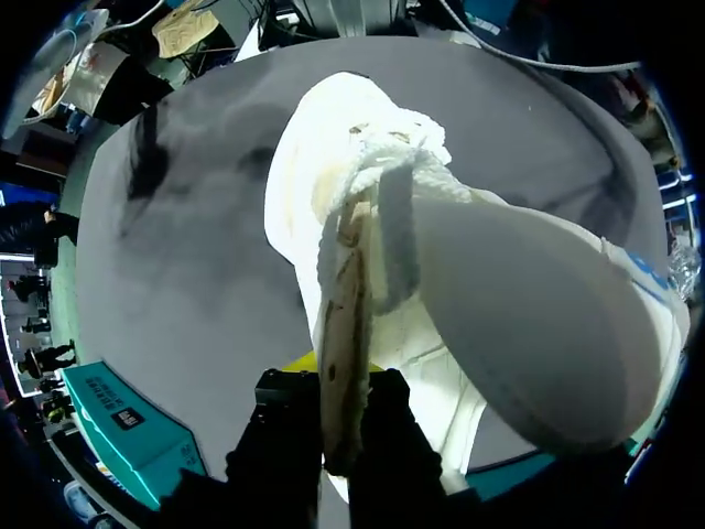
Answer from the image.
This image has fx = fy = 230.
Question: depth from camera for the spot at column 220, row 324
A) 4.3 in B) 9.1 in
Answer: B)

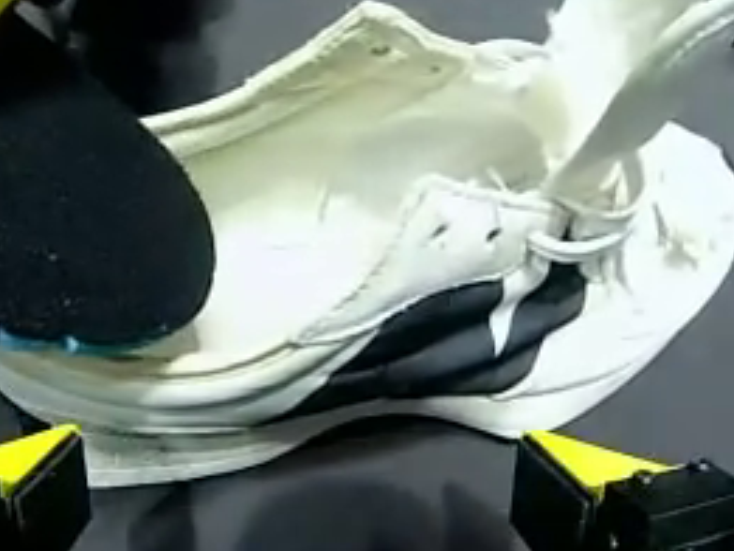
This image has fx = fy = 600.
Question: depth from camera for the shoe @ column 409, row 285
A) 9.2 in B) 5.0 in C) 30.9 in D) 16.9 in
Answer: B)

